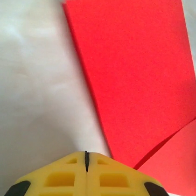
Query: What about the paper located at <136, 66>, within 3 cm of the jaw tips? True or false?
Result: false
